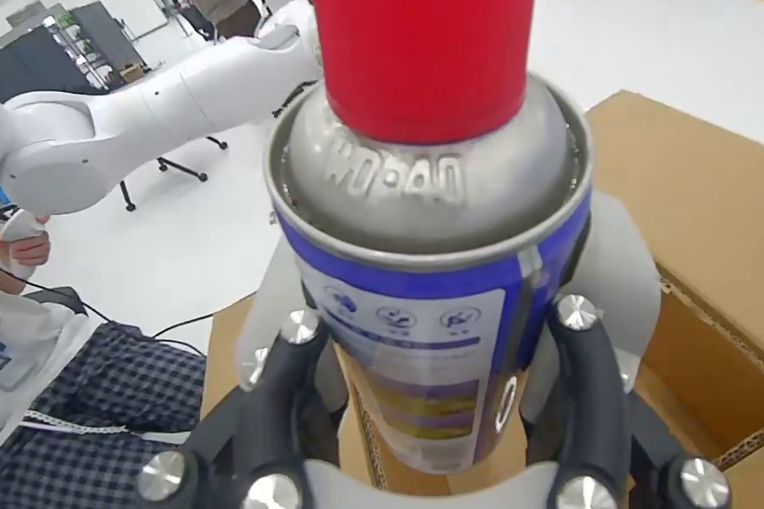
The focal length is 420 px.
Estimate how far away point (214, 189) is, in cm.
235.6
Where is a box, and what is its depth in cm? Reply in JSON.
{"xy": [752, 225], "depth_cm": 26.1}
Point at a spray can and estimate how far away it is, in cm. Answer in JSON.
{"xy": [432, 177], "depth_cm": 6.5}
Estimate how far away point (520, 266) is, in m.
0.069
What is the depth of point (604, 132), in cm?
38.9
